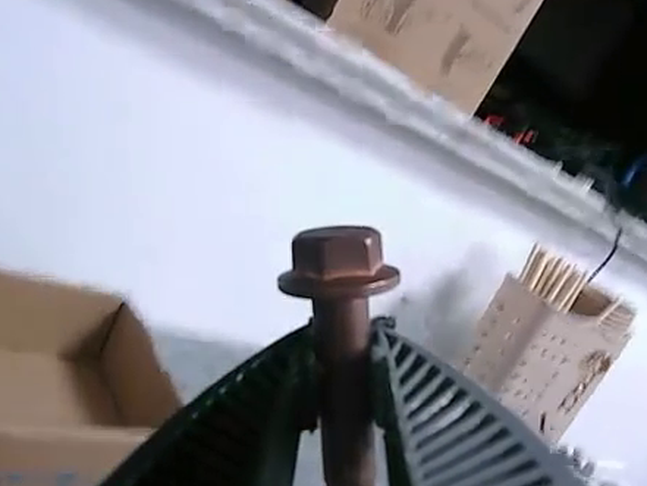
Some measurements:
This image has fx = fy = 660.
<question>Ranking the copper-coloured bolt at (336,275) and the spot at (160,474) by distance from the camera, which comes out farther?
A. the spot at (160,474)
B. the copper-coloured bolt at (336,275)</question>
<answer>B. the copper-coloured bolt at (336,275)</answer>
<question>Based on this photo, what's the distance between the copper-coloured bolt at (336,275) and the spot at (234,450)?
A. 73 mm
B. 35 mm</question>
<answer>B. 35 mm</answer>
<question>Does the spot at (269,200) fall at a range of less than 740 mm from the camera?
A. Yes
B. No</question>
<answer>A. Yes</answer>
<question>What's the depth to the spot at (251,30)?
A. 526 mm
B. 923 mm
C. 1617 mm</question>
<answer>A. 526 mm</answer>
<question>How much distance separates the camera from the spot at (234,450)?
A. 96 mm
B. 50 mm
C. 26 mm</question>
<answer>A. 96 mm</answer>
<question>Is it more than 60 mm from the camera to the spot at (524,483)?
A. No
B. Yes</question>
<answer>B. Yes</answer>
